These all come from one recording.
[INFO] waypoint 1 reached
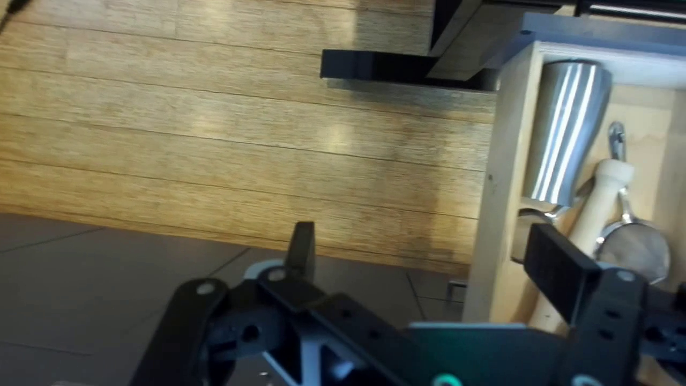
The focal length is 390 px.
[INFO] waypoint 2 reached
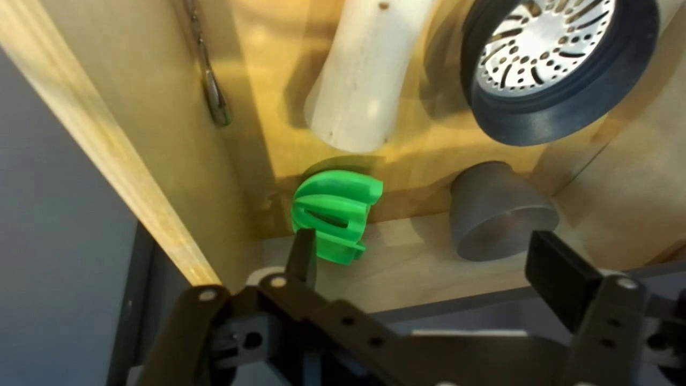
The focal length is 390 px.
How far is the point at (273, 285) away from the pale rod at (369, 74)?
My estimate is 0.09 m.
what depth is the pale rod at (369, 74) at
Maybe 0.15 m.
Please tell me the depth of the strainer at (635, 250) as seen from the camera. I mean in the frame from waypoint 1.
Approximately 0.50 m.
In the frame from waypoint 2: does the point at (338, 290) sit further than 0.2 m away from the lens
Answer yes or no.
yes
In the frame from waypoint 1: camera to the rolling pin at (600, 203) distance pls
Approximately 0.51 m.
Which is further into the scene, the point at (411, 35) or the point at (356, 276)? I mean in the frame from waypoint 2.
The point at (356, 276) is further.
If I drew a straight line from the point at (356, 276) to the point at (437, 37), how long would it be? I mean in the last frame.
My estimate is 0.17 m.
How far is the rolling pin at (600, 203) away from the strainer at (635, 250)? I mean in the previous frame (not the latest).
0.07 m or so.
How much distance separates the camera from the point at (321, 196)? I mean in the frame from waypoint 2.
Its depth is about 0.22 m.
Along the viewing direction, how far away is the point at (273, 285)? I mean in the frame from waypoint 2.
Somewhere near 0.11 m.
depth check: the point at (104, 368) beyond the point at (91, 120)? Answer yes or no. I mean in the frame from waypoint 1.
no
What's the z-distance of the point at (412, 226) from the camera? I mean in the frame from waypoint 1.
The depth is 1.23 m.
